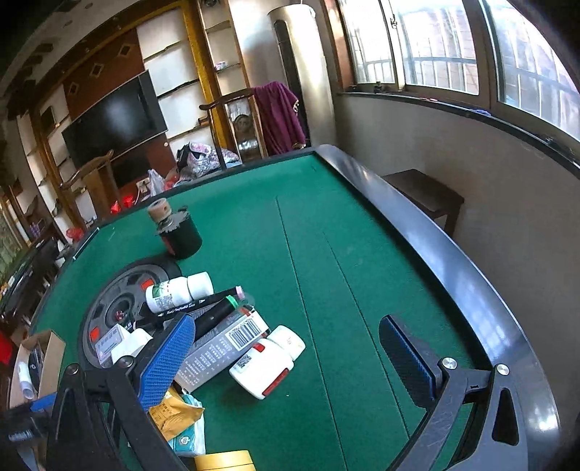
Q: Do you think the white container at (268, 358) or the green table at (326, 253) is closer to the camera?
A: The white container
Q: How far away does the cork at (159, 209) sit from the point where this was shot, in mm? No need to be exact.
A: Approximately 272 millimeters
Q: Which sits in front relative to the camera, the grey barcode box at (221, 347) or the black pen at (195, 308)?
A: The grey barcode box
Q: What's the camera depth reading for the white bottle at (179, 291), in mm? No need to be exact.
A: Approximately 222 millimeters
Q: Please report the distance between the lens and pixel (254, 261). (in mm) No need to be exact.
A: Approximately 278 millimeters
